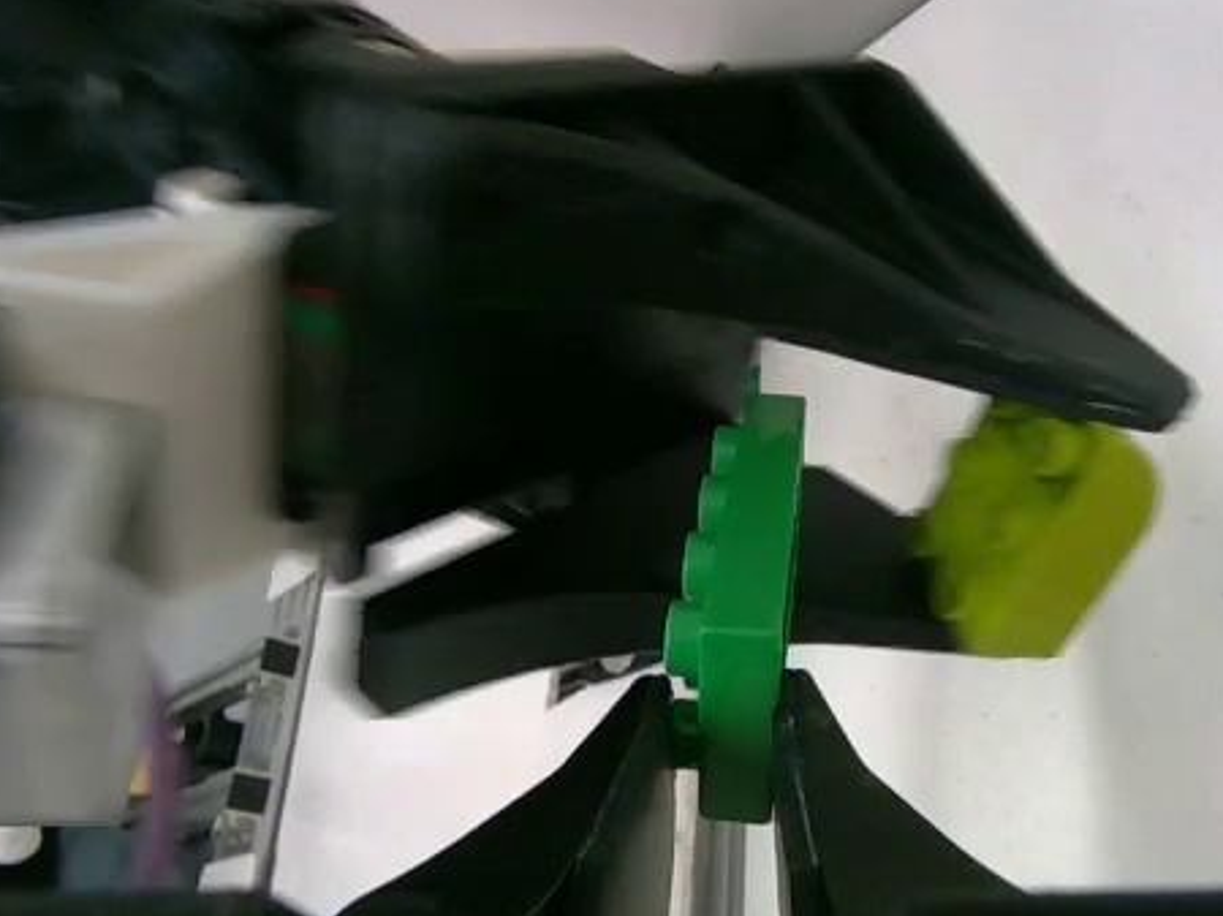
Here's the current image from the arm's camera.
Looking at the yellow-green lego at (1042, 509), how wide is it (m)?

0.035

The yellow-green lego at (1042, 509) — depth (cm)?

18.2

